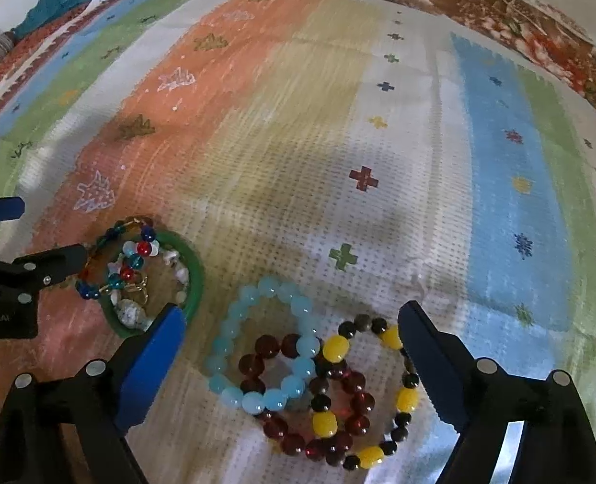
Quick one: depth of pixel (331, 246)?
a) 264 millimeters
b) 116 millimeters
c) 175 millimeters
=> c
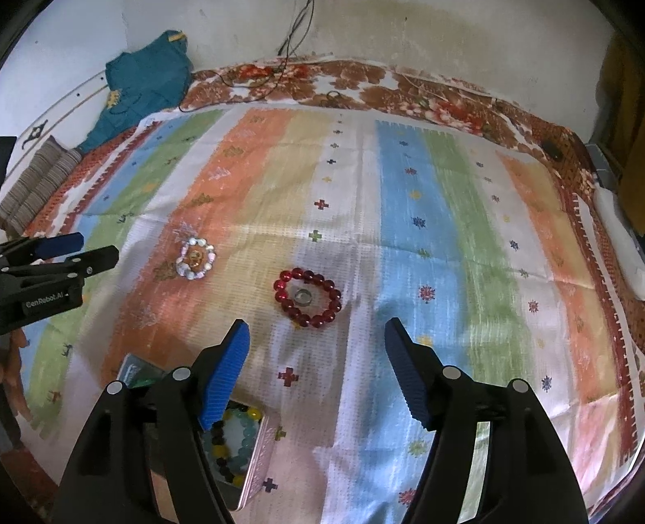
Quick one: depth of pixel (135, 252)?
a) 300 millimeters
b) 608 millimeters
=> a
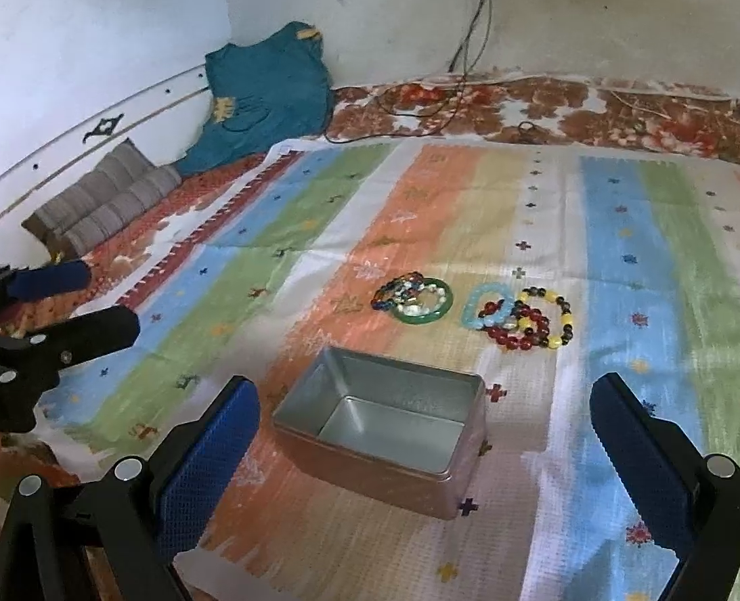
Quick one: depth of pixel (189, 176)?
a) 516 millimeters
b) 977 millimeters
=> b
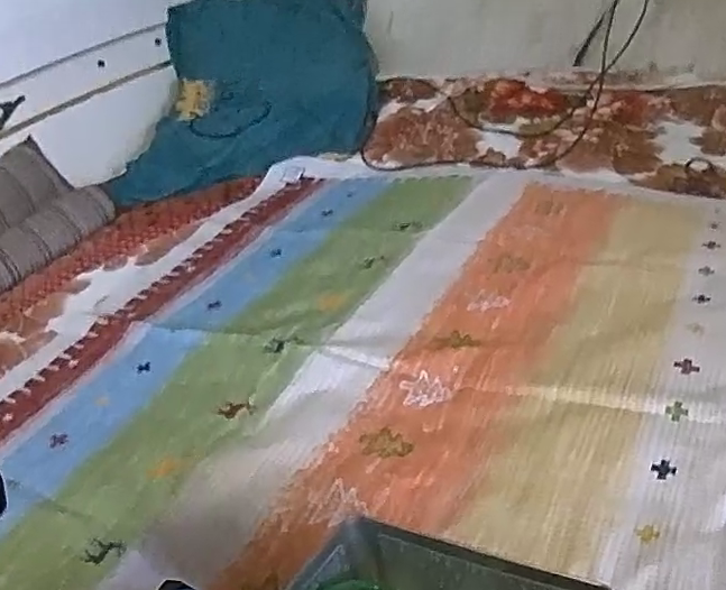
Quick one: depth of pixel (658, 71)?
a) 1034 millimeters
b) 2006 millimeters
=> a
